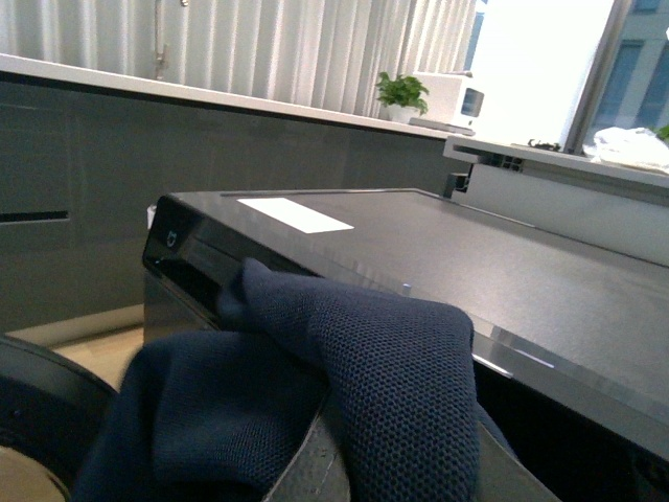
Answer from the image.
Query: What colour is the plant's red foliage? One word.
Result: Green
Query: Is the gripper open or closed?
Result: It can't be seen clearly.
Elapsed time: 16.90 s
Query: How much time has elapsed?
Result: 16.90 s
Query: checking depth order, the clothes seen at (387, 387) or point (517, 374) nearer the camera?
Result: the clothes seen at (387, 387)
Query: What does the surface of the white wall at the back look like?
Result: It has vertical ridges or folds.
